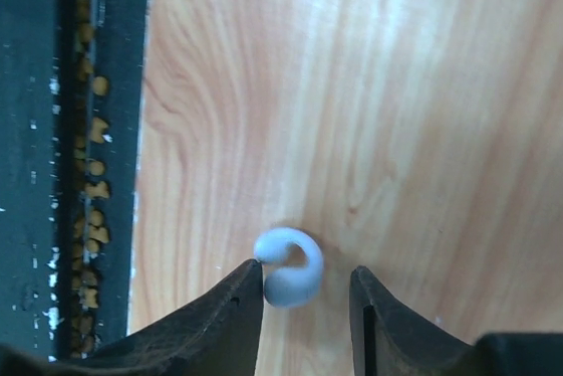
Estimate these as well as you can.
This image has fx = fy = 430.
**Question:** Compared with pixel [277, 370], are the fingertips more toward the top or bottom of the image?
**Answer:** The fingertips are nearer the top of the image than pixel [277, 370].

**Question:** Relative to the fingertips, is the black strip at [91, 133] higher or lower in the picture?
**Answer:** The black strip at [91, 133] is higher in the picture.

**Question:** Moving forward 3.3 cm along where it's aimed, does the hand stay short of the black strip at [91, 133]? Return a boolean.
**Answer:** True

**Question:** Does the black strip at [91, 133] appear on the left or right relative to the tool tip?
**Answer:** Pretty sure it's left.

